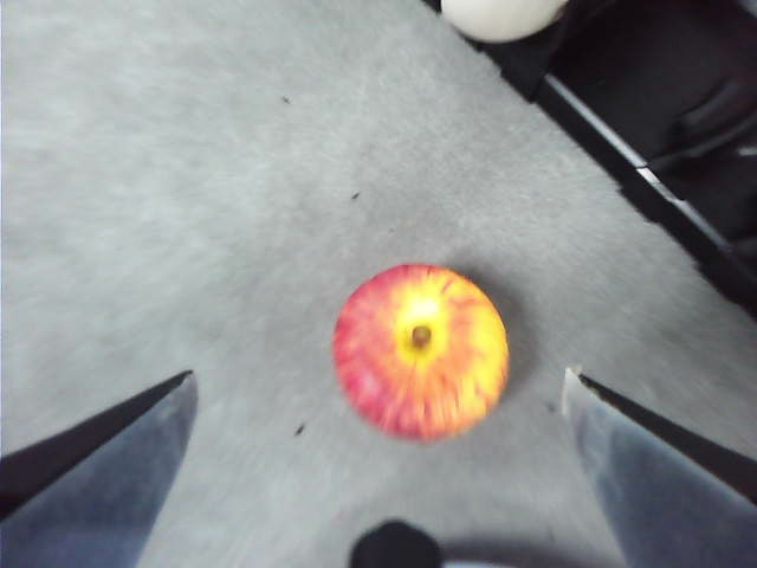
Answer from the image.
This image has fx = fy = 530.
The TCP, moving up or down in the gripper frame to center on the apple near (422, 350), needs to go 2.4 cm down.
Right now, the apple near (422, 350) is 6.8 cm from the gripper tips.
